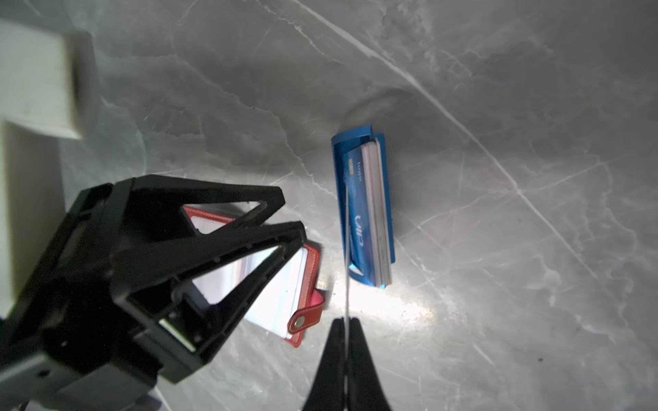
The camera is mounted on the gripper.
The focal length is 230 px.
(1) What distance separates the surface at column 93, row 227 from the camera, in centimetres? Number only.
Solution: 11.6
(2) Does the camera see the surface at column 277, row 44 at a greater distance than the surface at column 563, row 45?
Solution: yep
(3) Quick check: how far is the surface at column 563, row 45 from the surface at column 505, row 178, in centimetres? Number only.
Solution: 8.7
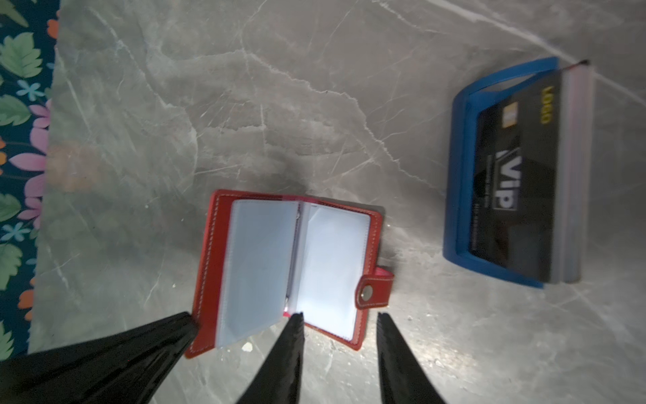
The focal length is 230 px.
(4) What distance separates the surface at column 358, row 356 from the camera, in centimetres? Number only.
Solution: 18.7
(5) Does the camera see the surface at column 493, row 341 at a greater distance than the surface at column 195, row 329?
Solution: yep
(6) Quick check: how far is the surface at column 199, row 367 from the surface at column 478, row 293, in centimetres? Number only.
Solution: 29.2
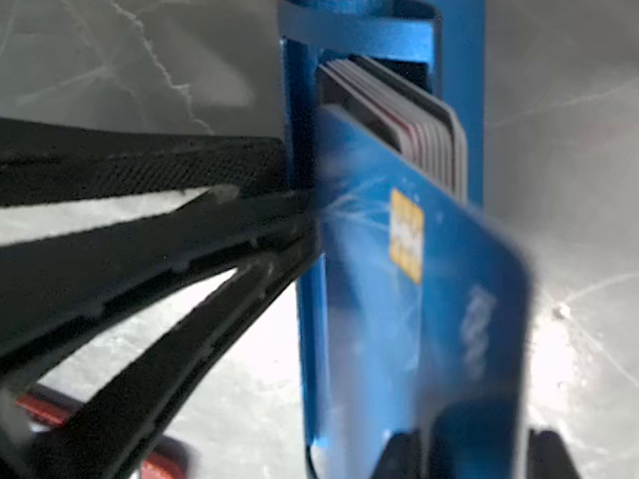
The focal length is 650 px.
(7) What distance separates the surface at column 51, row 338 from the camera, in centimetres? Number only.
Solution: 11.3
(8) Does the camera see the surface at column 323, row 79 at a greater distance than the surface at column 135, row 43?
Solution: nope
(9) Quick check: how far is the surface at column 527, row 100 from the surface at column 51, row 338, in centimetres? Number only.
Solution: 9.8
